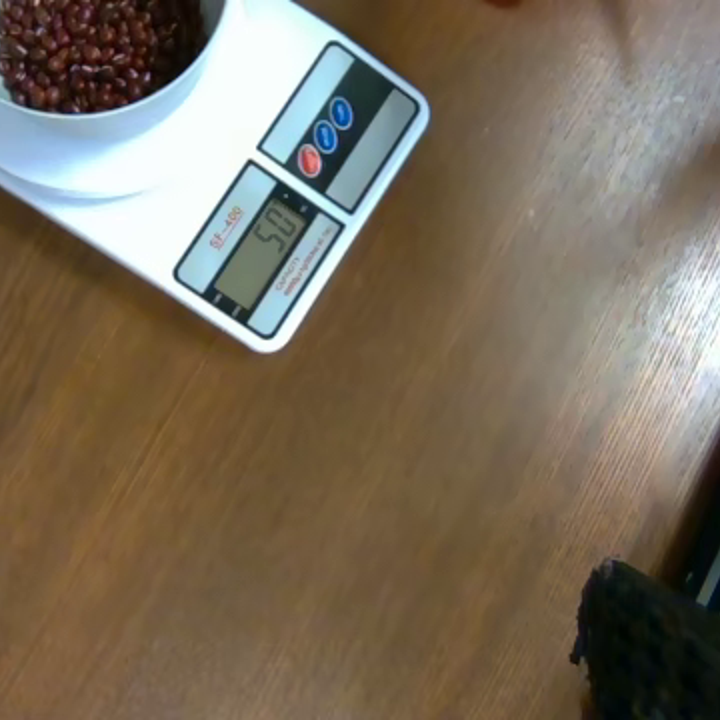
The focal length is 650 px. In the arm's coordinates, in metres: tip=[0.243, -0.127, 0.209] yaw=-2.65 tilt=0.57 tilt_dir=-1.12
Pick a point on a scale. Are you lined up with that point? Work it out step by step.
Scale: pixel (289, 201)
Going straight down, the gripper lands at: (273, 484)
Error right in the picture ≈ 0.006 m
Error up in the picture ≈ 0.134 m
Picture right, in the arm's axes = (cos(yaw), sin(yaw)) = (cos(-2.65), sin(-2.65)) = (-0.882, -0.472)
Picture up, in the arm's axes = (-sin(yaw), cos(yaw)) = (0.472, -0.882)
Move = error right · picture right + error up · picture up = 0.006 · (-0.882, -0.472) + 0.134 · (0.472, -0.882) = (0.058, -0.121) m
Goal = tip + move = (0.243, -0.127) + (0.058, -0.121) = (0.301, -0.248) m
Length of the move = √(0.058² + (-0.121)²) = 0.134 m
Lined up (within 0.02 m)? 0.134 ≥ 0.02, so no
